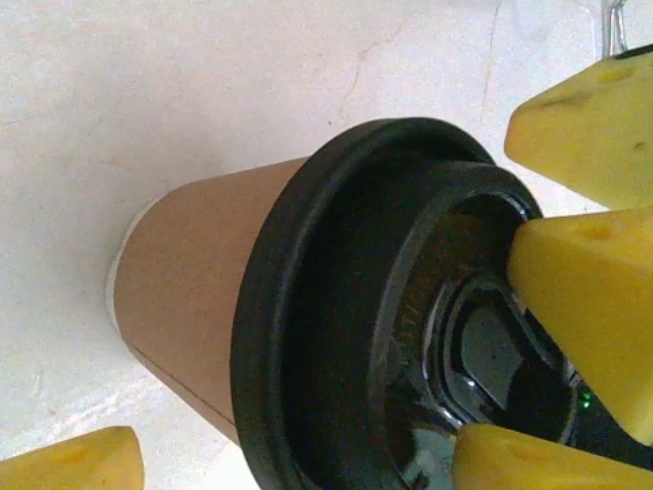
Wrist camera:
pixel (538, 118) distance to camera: 15.7cm.
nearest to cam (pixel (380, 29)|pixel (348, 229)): Pixel (348, 229).
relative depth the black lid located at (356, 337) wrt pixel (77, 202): -6.6cm.
